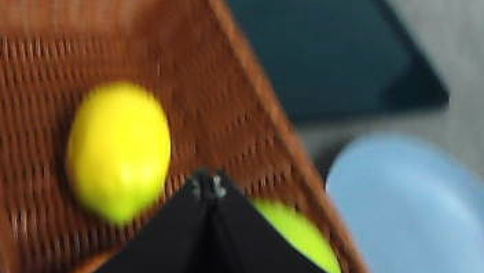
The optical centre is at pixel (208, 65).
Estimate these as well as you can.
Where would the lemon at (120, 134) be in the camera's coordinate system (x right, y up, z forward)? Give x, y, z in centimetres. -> (-4.5, -3.5, 31.8)
